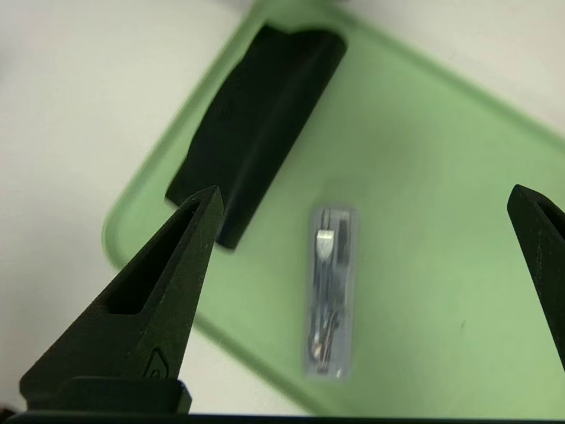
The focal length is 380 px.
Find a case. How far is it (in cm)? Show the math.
Location: (330, 289)
Edge pixels: (326, 376), (335, 207)
Span in the image = √((335 - 326)² + (376 - 207)²) = 169 px
Real span ≈ 12.4 cm
Depth = focal length · real span / span in the image = 380 · 12.4 / 169 = 27.9 cm
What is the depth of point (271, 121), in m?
0.268
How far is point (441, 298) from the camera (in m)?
0.284
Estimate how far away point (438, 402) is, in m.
0.275
